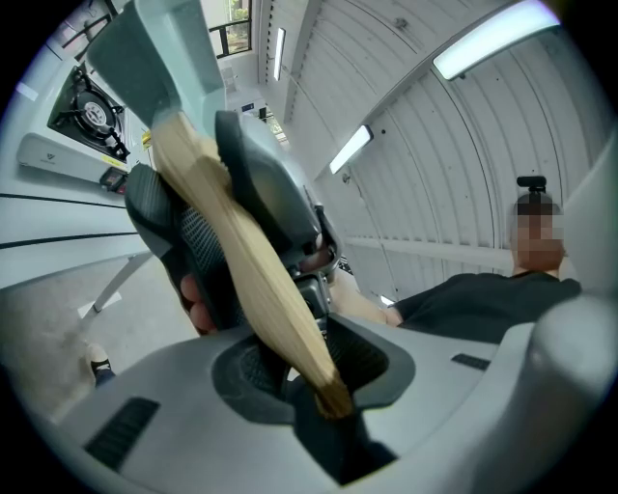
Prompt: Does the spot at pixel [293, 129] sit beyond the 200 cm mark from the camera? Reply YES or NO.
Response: YES

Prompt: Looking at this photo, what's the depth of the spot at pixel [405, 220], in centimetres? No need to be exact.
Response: 190 cm

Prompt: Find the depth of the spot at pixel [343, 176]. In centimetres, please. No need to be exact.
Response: 248 cm

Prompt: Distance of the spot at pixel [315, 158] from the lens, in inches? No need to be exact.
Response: 112 in

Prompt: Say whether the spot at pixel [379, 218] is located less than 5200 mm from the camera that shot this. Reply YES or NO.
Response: YES

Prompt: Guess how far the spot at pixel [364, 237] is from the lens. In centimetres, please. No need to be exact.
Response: 294 cm

